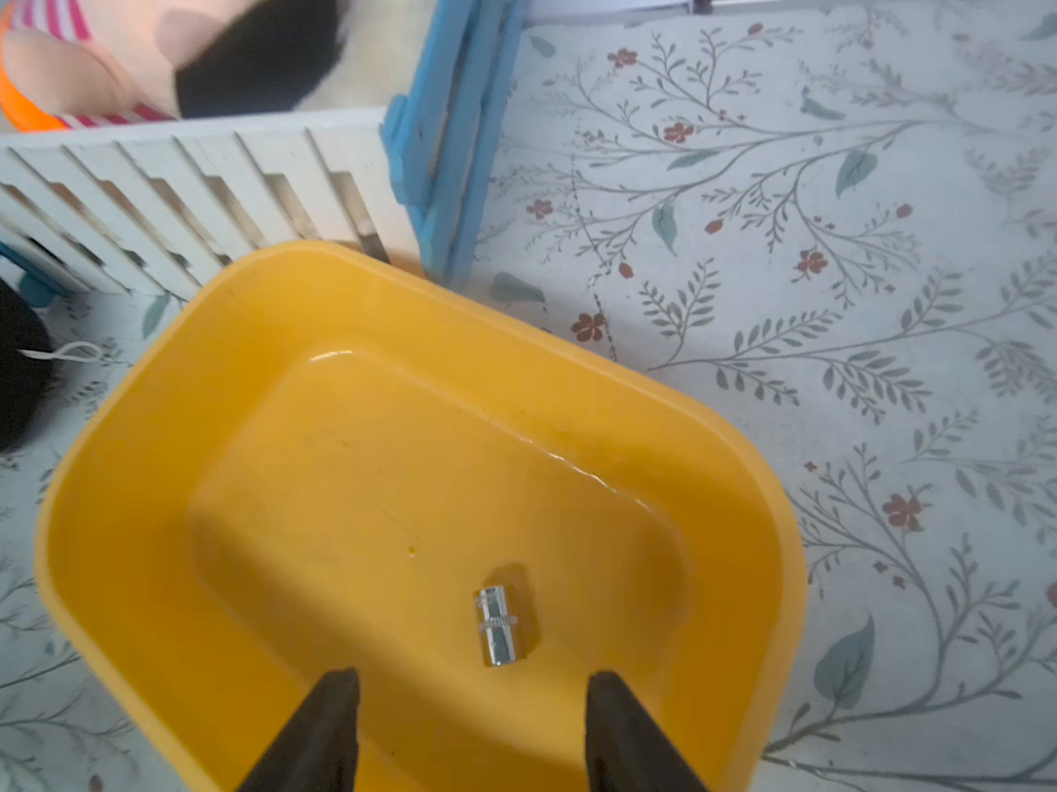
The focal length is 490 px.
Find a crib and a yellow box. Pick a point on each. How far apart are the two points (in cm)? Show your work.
Crib: pixel (114, 209), depth ≈ 24.7 cm
Yellow box: pixel (355, 450), depth ≈ 23.8 cm
Difference in the image plane ≈ 16.9 cm
Depth difference = 24.7 - 23.8 = 0.9 cm
Total distance = sqrt(difference in the image plane^2 + depth difference^2) = sqrt(16.9^2 + 0.9^2) = 16.9 cm
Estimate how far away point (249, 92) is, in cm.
22.2
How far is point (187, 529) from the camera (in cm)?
23.6
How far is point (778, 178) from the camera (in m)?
0.256
